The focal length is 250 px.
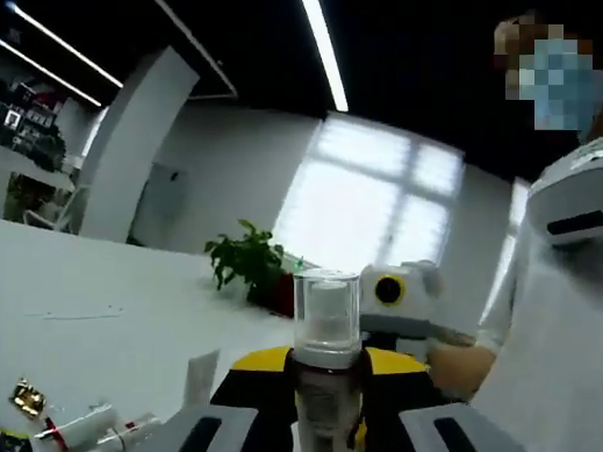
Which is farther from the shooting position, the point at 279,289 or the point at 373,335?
the point at 279,289

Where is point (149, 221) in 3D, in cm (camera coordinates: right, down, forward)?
(-224.8, -9.5, 314.3)

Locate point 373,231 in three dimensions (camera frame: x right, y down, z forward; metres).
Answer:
(0.744, 0.057, 2.486)

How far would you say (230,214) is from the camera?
287.4cm

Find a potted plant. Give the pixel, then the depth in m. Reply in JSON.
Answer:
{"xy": [249, 264], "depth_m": 1.017}

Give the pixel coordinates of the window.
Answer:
[381, 199]

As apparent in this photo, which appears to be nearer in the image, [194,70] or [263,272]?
[263,272]

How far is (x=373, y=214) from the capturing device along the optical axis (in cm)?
252.1

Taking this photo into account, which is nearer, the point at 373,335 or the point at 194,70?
the point at 373,335

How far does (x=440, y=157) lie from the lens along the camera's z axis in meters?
2.440

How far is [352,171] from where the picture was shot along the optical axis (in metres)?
2.663

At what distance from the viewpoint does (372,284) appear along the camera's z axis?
21.2cm

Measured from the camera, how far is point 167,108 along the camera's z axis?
2474mm

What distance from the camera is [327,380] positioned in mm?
92

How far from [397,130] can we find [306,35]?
5.005 feet

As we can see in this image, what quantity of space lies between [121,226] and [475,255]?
4069 millimetres

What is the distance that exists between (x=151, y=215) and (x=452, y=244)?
389.8cm

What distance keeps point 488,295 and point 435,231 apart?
3.108 ft

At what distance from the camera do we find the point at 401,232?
2413 millimetres

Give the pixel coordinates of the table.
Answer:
(78, 330)
